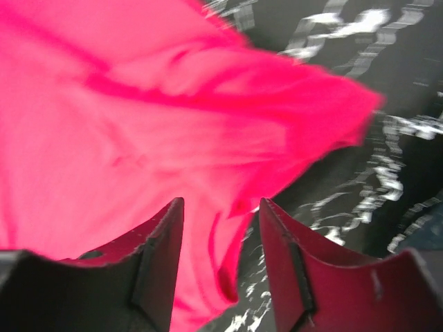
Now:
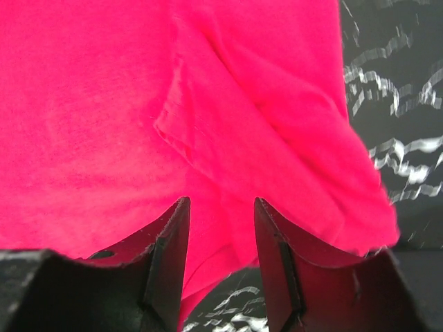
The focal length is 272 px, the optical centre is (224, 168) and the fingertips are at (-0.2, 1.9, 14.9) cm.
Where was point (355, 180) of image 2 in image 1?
[272, 84]
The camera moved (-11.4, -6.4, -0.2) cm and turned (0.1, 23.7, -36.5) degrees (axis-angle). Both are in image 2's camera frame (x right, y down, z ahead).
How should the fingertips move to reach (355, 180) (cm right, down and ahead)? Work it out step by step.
Match in image 1: (272, 84)
Lens distortion: small
Without the rotation = (272, 84) rotated by (-0.1, -23.7, 36.5) degrees = (206, 96)
Disparity in x = 206 - 355 = -149 px
Pixels from centre = 206 - 224 = -18 px
Depth = (focal length · move right - pixels from centre · move ahead) / disparity = (272 · (-11.4) - (-18) · (-0.2)) / (-149) = (-3100.8 - 3.6) / (-149) = -3104.4 / (-149) = 20.8 cm
Right of the camera = (x - centre x) · depth / focal length = (355 - 224) · 20.8 / 272 = 10.0 cm
Down from the camera = (y - centre y) · depth / focal length = (180 - 168) · 20.8 / 272 = 0.9 cm
From the fingertips = (right, down, depth) - fingertips = (10.0, 0.9, 20.8) - (-0.2, 1.9, 14.9) = (10.2, -1.0, 5.9) cm
Between the fingers? no
